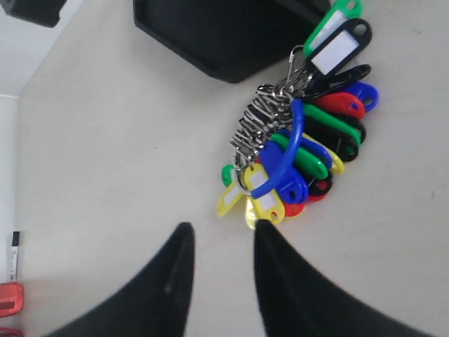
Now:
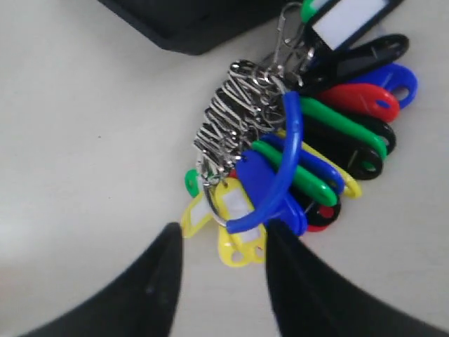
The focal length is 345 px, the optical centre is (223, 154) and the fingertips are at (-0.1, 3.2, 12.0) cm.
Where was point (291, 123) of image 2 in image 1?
[296, 119]
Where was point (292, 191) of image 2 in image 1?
[298, 170]
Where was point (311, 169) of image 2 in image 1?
[310, 150]
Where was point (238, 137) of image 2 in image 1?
[262, 135]
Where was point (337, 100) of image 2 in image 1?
[326, 104]
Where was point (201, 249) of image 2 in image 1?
[231, 228]
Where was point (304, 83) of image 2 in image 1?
[305, 95]
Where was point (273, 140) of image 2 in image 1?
[285, 132]
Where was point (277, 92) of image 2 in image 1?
[289, 103]
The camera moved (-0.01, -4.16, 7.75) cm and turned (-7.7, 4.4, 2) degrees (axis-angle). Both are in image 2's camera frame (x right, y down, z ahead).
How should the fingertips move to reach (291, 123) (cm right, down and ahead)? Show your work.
Match in image 1: (296, 119)
Lens distortion: small
With the camera's turn undone = (296, 119) rotated by (7.7, -4.4, -2) degrees = (268, 70)
Parallax in y = 70 − 123 = -53 px
Pixels from centre = 70 − 154 = -84 px
Depth = (focal length × move down − pixels from centre × move ahead) / parallax = (345 × (-4.16) − (-84) × 7.75) / (-53) = (-1435.2 − (-651)) / (-53) = -784.2 / (-53) = 14.8 cm
Right of the camera = (x − centre x) × depth / focal length = (291 − 223) × 14.8 / 345 = 2.9 cm
Down from the camera = (y − centre y) × depth / focal length = (123 − 154) × 14.8 / 345 = -1.3 cm
From the fingertips = (right, down, depth) − fingertips = (2.9, -1.3, 14.8) − (-0.1, 3.2, 12.0) = (3.0, -4.5, 2.8) cm
Would closing now pinch that exact spot? no
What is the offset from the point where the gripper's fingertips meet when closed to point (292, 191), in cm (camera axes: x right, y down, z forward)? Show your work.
Match in image 1: (298, 170)
Lens distortion: small
With the camera's turn undone = (298, 170) rotated by (7.7, -4.4, -2) degrees = (271, 121)
Parallax in y = 121 − 191 = -70 px
Pixels from centre = 121 − 154 = -33 px
Depth = (focal length × move down − pixels from centre × move ahead) / parallax = (345 × (-4.16) − (-33) × 7.75) / (-70) = (-1435.2 − (-255.75)) / (-70) = -1179.45 / (-70) = 16.8 cm
Right of the camera = (x − centre x) × depth / focal length = (292 − 223) × 16.8 / 345 = 3.4 cm
Down from the camera = (y − centre y) × depth / focal length = (191 − 154) × 16.8 / 345 = 1.8 cm
From the fingertips = (right, down, depth) − fingertips = (3.4, 1.8, 16.8) − (-0.1, 3.2, 12.0) = (3.5, -1.4, 4.8) cm
Would closing now pinch that exact spot? no
